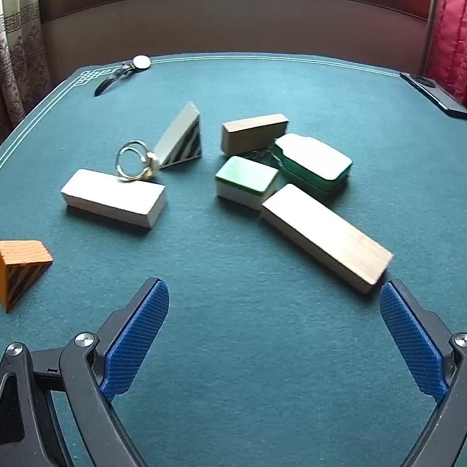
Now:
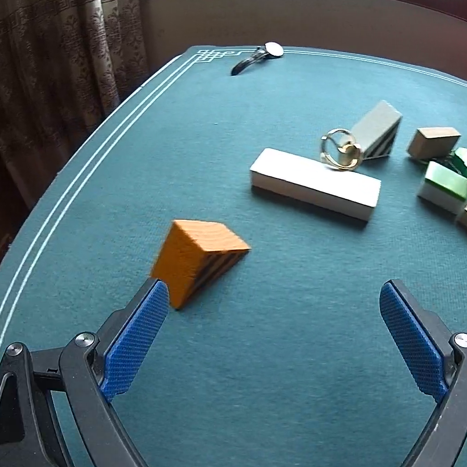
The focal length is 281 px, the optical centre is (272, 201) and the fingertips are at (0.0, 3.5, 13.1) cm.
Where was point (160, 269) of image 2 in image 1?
out of view
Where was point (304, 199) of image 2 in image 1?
[101, 213]
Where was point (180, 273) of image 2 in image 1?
[1, 283]
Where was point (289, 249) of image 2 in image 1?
[79, 260]
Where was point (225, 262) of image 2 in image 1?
[31, 273]
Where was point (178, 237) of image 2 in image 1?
out of view
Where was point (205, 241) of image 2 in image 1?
[12, 256]
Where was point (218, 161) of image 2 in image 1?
[52, 185]
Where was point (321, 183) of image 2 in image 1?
[105, 196]
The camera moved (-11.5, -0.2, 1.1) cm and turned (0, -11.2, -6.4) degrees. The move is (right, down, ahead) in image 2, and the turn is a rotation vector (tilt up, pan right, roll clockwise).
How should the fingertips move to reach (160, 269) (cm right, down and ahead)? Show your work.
In image 1: out of view, so can't triangulate
Depth by eye ≈ 14.8 cm
Right of the camera ≈ -6.4 cm
Down from the camera ≈ 3.9 cm
Offset = (right, down, depth) − fingertips = (-6.4, 3.9, 14.8) − (0.0, 3.5, 13.1) = (-6.4, 0.4, 1.7) cm
Would the fingertips close on that exact spot? no
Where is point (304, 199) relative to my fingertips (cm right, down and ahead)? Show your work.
In image 1: (101, 213)
Lens distortion: too large to triangulate
Depth by eye ≈ 19.5 cm
Right of the camera = (x − centre x) × depth ÷ focal length = (304 − 272) × 19.5 ÷ 281 = 2.2 cm
Down from the camera = (y − centre y) × depth ÷ focal length = (199 − 201) × 19.5 ÷ 281 = -0.1 cm
Offset = (right, down, depth) − fingertips = (2.2, -0.1, 19.5) − (0.0, 3.5, 13.1) = (2.2, -3.6, 6.4) cm
Would the fingertips close on that exact spot? no
